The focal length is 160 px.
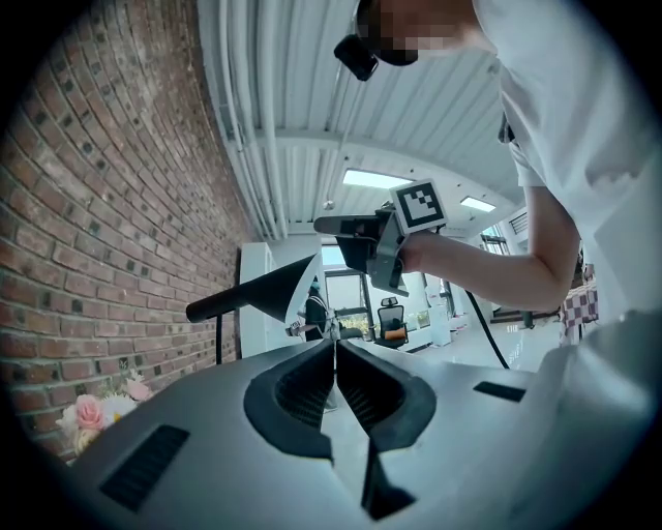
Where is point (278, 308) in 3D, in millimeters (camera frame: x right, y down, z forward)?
(-88, 75, 243)

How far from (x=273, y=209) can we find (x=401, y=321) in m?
2.899

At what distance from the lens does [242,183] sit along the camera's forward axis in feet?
5.039

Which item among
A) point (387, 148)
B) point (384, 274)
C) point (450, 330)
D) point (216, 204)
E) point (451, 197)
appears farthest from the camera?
point (450, 330)

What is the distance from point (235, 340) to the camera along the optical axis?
1280 mm

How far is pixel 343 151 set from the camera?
147.6 cm

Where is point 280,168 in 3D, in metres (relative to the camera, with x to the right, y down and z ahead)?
(-0.679, -1.249, 1.812)

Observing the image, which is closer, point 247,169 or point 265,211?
point 247,169

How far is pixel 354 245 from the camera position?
0.254m

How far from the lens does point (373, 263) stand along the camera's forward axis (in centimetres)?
22.1

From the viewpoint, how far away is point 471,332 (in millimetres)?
2935

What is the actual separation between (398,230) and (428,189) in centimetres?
6.9

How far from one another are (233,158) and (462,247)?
6.040 ft

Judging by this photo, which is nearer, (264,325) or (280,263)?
(264,325)

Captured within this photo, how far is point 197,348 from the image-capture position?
0.699 m

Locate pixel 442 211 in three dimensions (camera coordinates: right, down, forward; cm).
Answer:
(13.9, -6.6, 17.0)

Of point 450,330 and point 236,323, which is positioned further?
point 450,330

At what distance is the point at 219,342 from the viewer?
0.847 feet

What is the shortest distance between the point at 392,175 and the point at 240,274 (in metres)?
2.054

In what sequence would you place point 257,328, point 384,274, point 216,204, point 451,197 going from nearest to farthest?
point 384,274, point 216,204, point 257,328, point 451,197

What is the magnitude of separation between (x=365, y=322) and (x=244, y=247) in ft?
8.897

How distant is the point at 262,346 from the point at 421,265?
5.048ft

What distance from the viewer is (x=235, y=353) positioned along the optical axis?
1220mm
